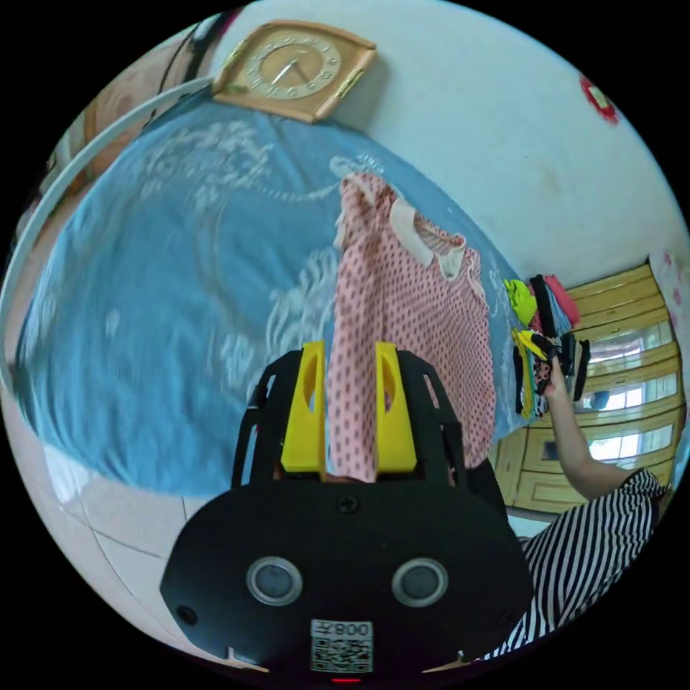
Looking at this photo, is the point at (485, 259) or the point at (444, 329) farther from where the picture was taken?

point at (485, 259)

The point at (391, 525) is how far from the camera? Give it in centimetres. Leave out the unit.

4.1

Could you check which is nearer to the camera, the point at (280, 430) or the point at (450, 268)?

point at (280, 430)

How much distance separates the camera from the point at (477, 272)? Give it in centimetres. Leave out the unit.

57.4

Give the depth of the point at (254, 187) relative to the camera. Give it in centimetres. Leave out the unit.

25.6

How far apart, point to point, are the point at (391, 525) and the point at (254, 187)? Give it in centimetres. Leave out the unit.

42.6

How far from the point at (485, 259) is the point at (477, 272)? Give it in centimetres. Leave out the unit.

25.4

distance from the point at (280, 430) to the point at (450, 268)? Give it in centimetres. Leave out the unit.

58.7

